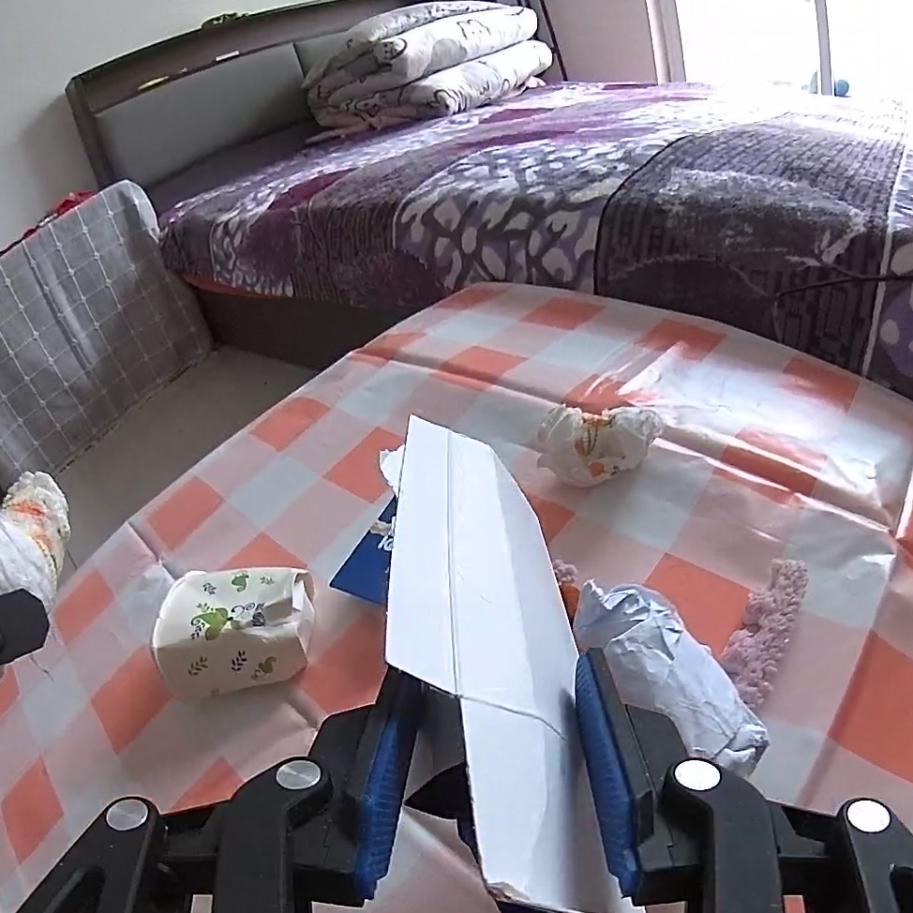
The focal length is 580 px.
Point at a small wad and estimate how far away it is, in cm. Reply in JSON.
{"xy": [596, 443], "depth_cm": 30.7}
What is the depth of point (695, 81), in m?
1.881
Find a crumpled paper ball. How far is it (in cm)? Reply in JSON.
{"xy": [666, 653], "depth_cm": 18.8}
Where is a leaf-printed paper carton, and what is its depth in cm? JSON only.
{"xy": [235, 631], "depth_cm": 25.6}
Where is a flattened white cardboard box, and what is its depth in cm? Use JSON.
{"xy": [478, 589], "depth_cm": 12.0}
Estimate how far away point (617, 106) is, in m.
0.988
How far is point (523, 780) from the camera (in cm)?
8.8
